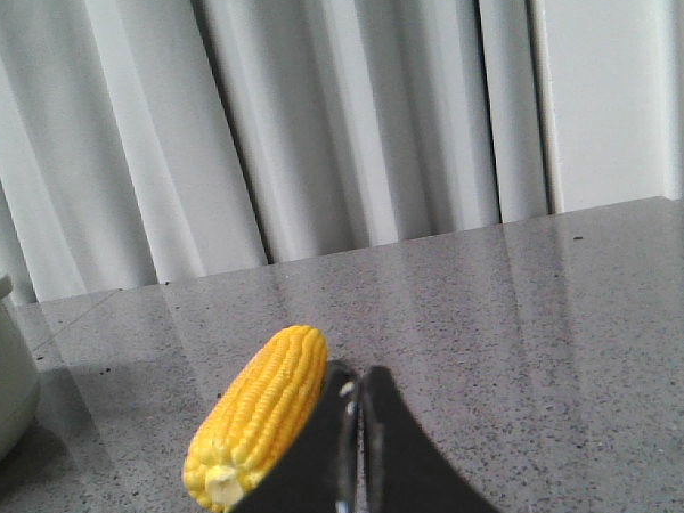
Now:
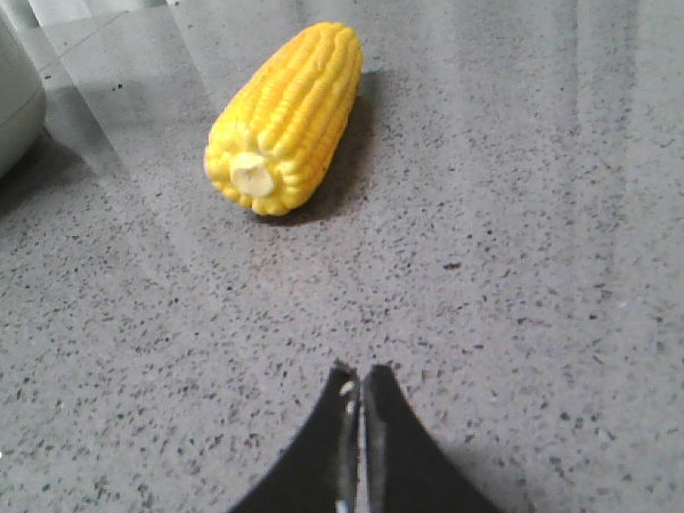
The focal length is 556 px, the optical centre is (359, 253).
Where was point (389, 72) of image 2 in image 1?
[350, 360]
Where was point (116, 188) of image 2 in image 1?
[96, 486]
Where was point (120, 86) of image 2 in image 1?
[108, 369]
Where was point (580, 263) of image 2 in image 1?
out of view
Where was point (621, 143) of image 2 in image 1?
[544, 442]
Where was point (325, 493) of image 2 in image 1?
on the gripper
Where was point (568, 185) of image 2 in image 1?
[502, 486]
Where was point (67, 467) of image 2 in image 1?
out of view
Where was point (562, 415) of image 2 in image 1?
out of view
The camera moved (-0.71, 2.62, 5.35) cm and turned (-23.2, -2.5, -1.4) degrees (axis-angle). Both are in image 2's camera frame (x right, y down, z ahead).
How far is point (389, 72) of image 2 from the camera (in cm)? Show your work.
Match in image 1: (350, 360)
Lens distortion: small
With the camera's turn undone = (350, 360) rotated by (23.2, 2.5, 1.4) degrees = (375, 132)
Shift in y = 132 - 72 = 60 px
Pixels from centre = 132 - 253 = -121 px
Depth = (focal length * move down - pixels from centre * move ahead) / shift = (556 * 2.62 - (-121) * 5.35) / 60 = (1456.72 - (-647.35)) / 60 = 2104.07 / 60 = 35.1 cm
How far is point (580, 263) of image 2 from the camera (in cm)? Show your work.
Match in image 1: out of view, so can't triangulate
Depth ≈ 18.9 cm
